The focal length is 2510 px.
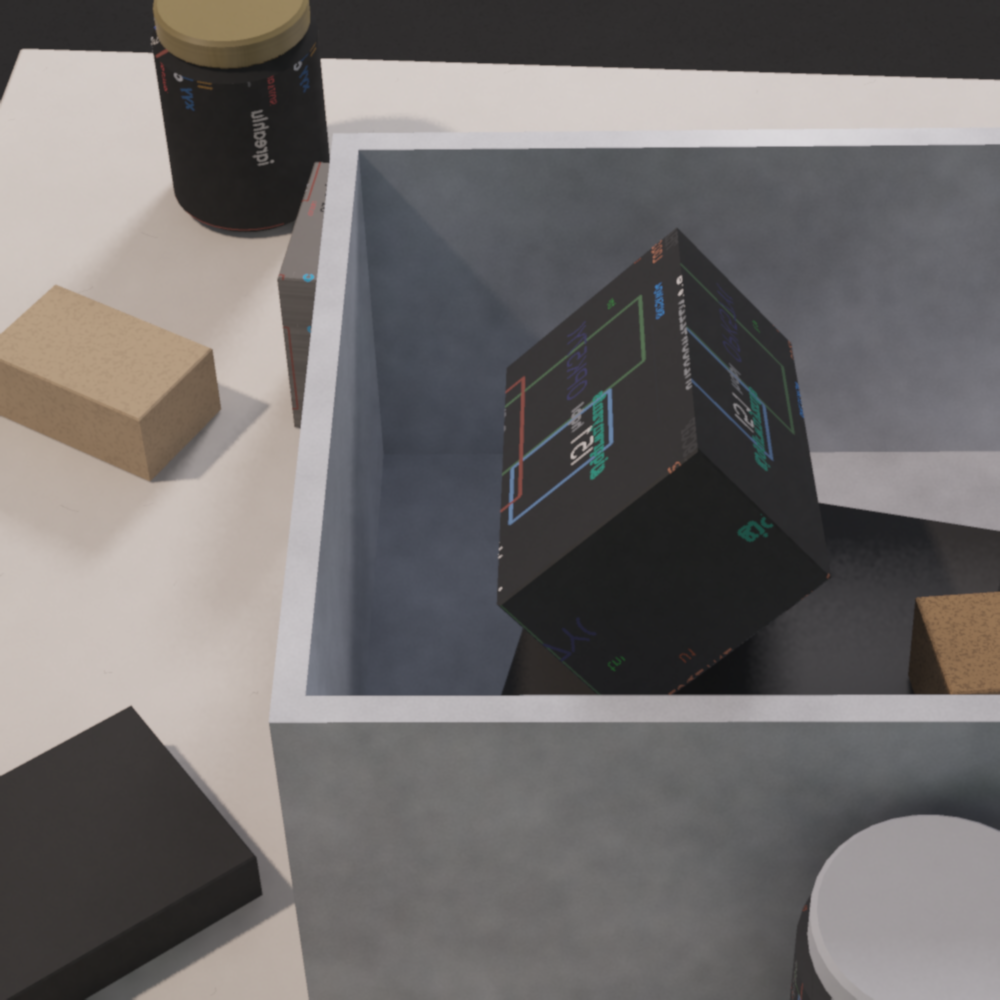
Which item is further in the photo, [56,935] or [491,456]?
[491,456]

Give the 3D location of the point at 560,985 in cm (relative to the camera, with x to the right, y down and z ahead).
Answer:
(2.1, 17.0, 87.9)

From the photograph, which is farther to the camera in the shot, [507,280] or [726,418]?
[507,280]

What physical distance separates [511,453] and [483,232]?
5.75 inches

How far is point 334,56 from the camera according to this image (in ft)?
8.561

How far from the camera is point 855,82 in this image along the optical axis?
50.70 inches

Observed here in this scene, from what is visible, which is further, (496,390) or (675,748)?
(496,390)

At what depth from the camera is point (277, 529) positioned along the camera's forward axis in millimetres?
1074

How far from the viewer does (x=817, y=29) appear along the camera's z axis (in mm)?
2621

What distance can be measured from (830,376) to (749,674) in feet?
0.648

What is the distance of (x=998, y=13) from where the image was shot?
103.63 inches

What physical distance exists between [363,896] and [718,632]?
15.0 centimetres

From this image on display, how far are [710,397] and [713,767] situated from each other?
12.4cm

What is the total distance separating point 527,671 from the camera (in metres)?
0.914

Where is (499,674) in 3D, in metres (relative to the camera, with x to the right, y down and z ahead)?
(0.000, 0.070, 1.010)

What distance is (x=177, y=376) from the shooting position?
42.82 inches

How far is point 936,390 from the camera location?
1.067 m
